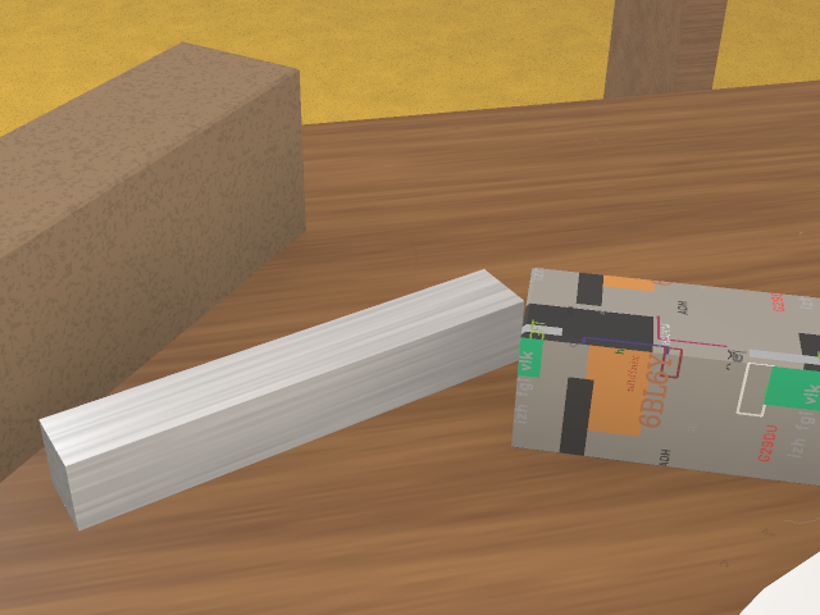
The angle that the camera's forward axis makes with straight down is 56 deg.
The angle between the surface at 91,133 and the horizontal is 0 deg.
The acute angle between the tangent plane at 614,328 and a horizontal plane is 0 deg.
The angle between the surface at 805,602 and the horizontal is 9 deg.
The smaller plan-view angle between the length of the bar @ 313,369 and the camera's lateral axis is 32 deg.
